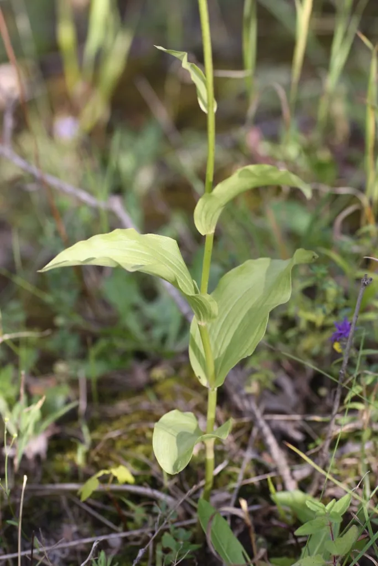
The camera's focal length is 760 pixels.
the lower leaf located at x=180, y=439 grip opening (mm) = 27
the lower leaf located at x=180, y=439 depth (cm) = 38.5
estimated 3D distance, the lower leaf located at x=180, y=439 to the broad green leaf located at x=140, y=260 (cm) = 9.6
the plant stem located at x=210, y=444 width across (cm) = 0.4
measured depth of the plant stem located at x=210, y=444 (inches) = 15.6
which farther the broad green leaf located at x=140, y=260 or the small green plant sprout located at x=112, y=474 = small green plant sprout
